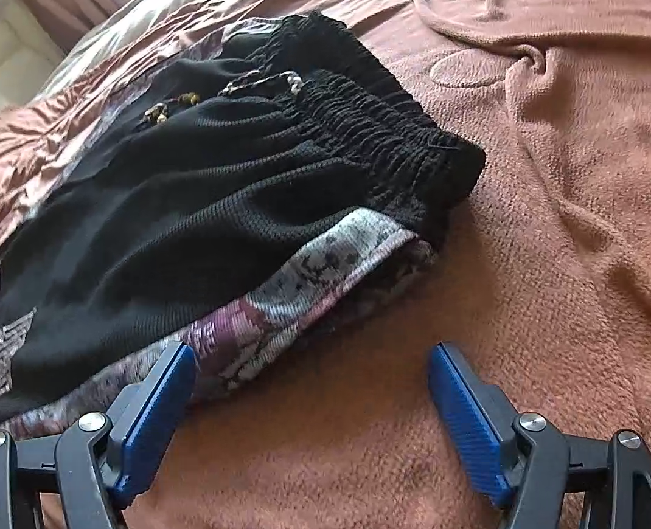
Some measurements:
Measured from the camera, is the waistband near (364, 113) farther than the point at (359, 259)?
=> Yes.
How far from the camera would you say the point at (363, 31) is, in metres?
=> I'd estimate 0.269 metres.
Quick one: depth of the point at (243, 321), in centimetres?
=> Around 12.9 centimetres.
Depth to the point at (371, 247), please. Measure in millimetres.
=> It's roughly 124 millimetres from the lens.
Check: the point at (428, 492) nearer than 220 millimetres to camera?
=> Yes.
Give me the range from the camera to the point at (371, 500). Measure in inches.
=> It's 4.2 inches away.
